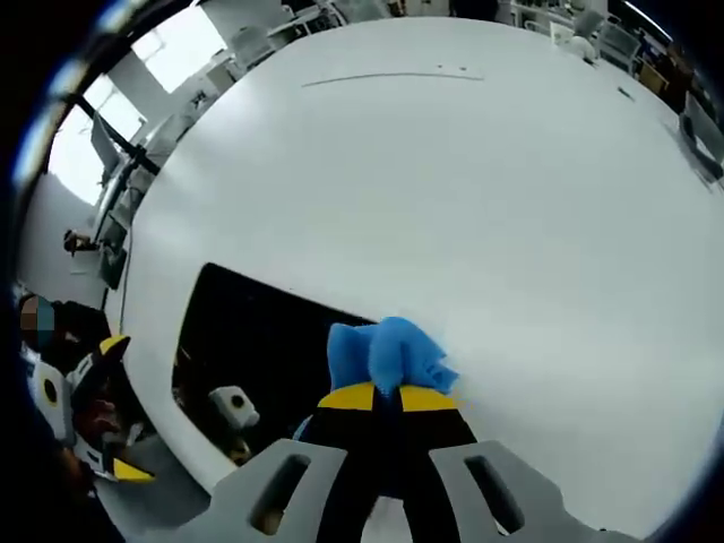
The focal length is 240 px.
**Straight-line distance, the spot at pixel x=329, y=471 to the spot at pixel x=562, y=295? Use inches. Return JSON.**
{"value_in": 6.6}

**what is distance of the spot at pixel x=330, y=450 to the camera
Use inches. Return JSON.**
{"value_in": 2.1}

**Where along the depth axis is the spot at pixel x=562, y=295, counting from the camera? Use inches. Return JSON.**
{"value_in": 5.0}

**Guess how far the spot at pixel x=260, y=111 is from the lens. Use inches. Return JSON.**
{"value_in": 12.2}

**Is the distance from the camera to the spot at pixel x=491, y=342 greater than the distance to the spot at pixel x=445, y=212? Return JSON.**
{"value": false}

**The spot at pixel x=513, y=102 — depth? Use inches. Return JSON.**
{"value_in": 7.7}

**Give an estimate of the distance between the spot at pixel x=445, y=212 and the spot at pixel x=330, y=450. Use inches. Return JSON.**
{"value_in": 6.4}

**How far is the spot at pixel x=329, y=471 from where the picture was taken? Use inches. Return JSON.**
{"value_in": 1.8}

